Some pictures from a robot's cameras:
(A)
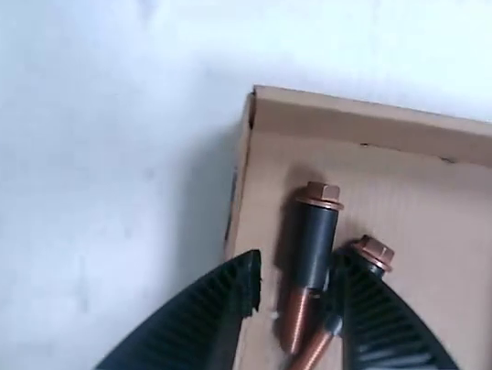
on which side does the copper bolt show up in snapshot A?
Right.
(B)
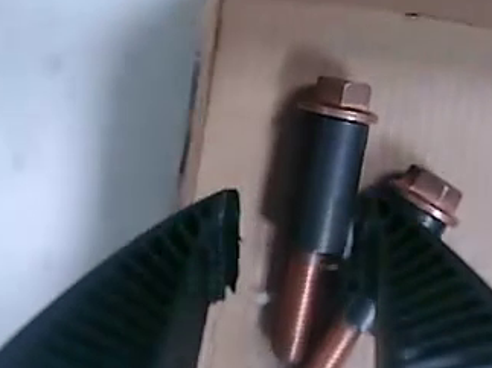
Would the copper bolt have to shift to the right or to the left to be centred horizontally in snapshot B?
Left.
